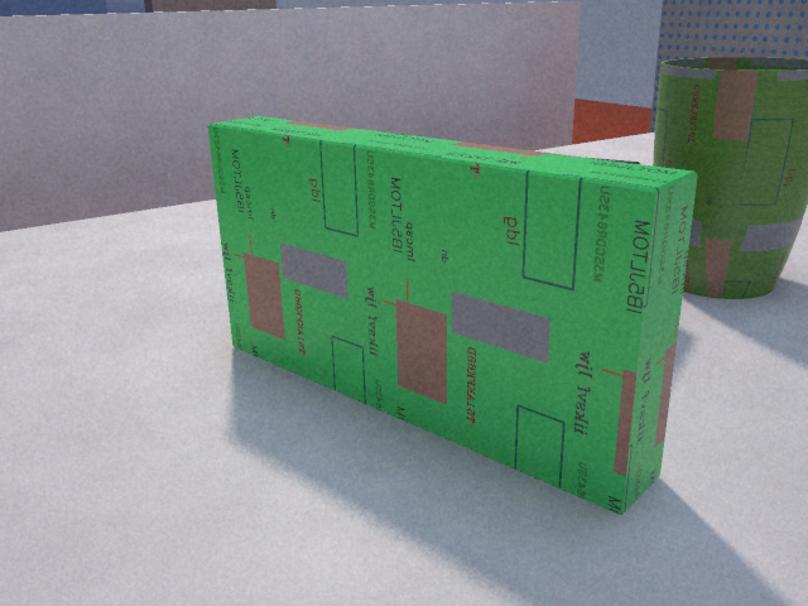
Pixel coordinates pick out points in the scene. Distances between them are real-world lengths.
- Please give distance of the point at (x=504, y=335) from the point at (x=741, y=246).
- ~0.190 m.
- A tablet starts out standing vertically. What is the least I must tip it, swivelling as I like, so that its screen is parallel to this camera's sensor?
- ~22 deg.
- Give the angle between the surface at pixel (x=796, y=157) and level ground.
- ~88 deg.
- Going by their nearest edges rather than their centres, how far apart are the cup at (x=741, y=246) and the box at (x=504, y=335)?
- ~0.152 m.
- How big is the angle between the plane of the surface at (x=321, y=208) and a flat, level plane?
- ~90 deg.
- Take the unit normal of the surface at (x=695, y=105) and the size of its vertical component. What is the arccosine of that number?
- ~89 deg.
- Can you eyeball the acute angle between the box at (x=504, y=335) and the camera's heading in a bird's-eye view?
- ~48 deg.
